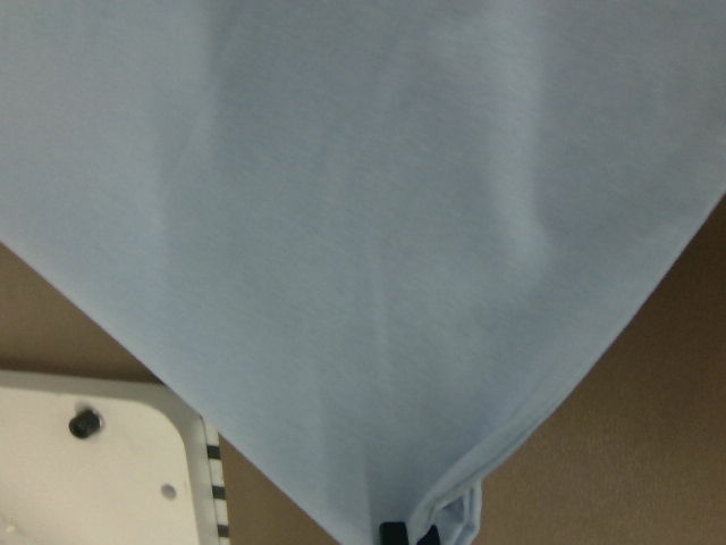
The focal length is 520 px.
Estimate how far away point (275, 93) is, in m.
0.17
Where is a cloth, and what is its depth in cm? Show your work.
Location: (363, 227)
Edge pixels: (39, 272), (665, 272)
Size in the image = 665 - 39 = 626 px
Actual size ≈ 21.4 cm
Distance = focal length · actual size / size in the image = 520 · 21.4 / 626 = 17.8 cm
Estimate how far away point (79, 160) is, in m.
0.19
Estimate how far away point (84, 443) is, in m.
0.23
